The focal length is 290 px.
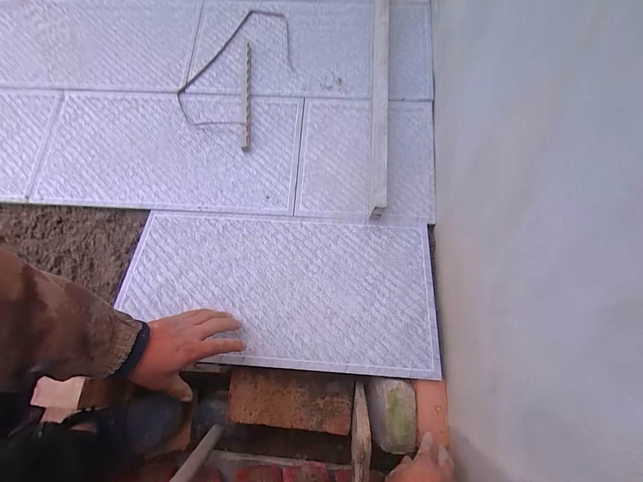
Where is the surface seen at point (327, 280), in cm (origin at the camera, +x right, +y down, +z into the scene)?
(1.1, 7.5, 56.4)

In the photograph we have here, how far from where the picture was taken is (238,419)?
0.538 m

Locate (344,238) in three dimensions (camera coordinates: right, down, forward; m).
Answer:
(0.047, -0.006, 0.604)

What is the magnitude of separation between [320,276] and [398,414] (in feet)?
0.871

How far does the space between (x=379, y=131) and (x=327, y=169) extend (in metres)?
0.136

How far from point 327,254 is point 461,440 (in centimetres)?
36.4

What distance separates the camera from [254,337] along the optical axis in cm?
52.0

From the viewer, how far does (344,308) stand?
53.8 cm

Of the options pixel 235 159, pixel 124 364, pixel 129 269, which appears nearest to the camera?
pixel 124 364

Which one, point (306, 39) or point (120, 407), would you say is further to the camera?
point (306, 39)

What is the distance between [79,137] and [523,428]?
0.962 m

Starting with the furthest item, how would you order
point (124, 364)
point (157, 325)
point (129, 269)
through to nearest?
point (129, 269)
point (157, 325)
point (124, 364)

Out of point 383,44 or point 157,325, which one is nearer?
point 157,325

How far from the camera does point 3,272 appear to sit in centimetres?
27.0

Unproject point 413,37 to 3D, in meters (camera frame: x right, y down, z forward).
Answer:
(0.233, -0.517, 0.745)

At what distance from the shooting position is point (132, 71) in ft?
2.396

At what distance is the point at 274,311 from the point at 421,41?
751mm

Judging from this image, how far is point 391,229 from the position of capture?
0.609 metres

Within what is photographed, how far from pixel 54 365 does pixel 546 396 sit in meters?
0.482

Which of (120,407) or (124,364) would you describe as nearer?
(124,364)

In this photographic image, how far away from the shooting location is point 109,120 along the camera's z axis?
687 mm

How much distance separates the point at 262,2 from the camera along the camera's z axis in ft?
2.467

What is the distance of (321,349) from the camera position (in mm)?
509
